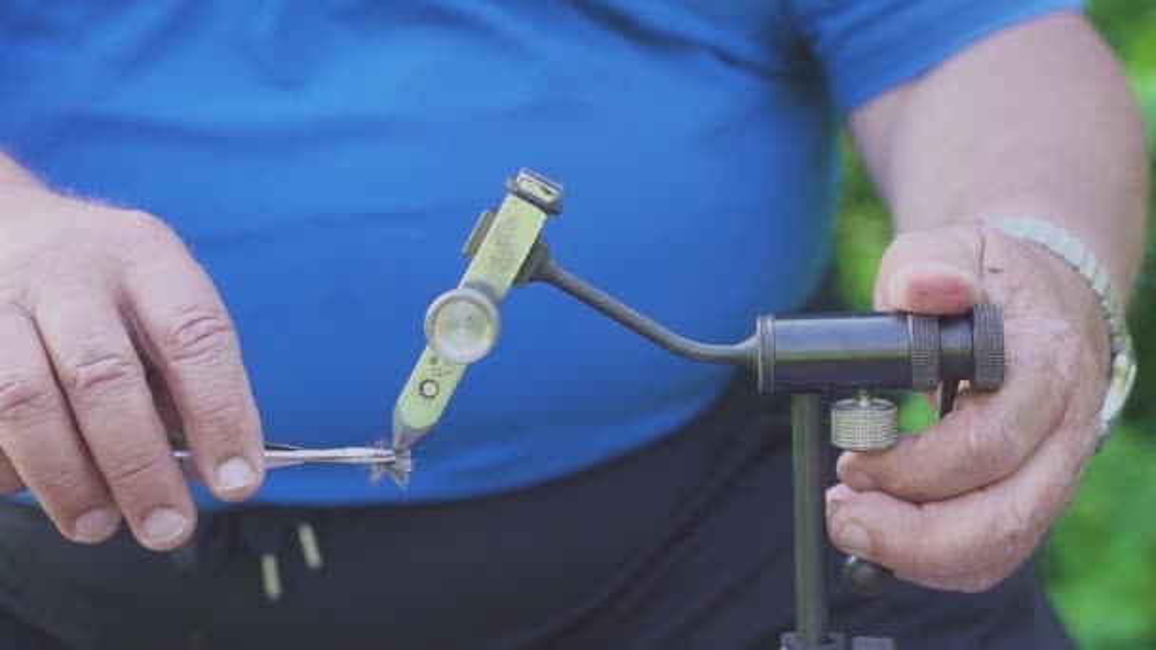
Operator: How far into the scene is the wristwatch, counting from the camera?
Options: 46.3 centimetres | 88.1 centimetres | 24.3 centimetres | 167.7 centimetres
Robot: 88.1 centimetres
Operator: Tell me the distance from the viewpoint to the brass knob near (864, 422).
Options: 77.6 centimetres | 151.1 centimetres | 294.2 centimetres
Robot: 77.6 centimetres
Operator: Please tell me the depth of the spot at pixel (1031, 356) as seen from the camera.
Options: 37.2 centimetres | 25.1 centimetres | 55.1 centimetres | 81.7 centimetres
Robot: 81.7 centimetres
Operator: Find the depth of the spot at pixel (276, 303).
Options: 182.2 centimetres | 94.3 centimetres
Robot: 94.3 centimetres
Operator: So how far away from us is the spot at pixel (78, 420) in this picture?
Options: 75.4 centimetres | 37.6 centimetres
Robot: 75.4 centimetres
